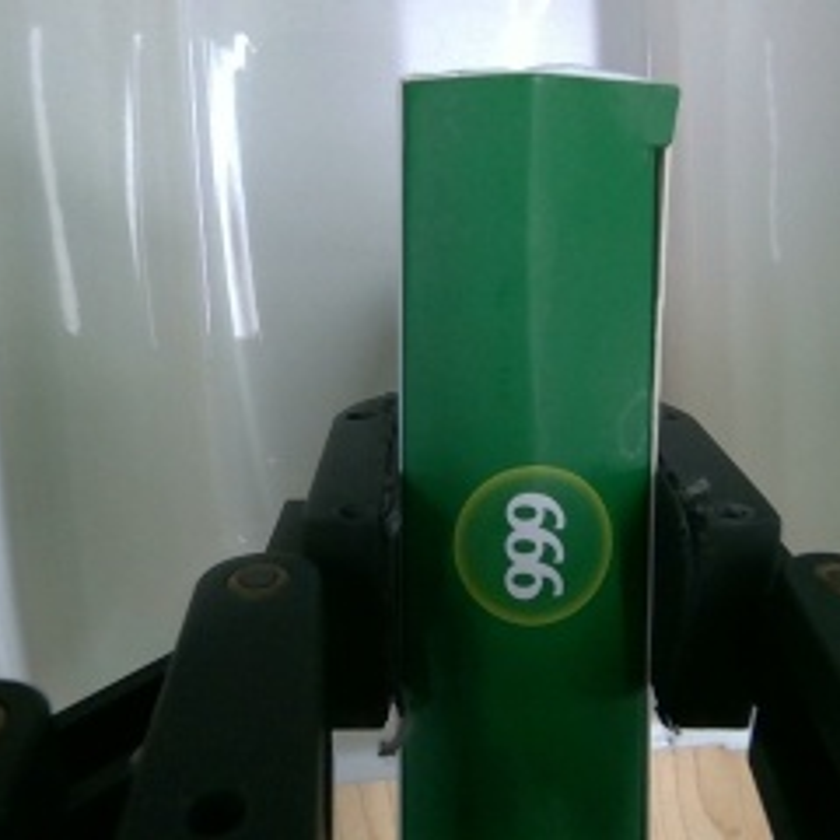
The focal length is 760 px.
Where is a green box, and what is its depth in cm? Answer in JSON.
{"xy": [533, 162], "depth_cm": 7.8}
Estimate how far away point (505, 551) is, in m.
0.083
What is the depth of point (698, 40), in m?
0.235
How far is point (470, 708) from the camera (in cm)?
8.6
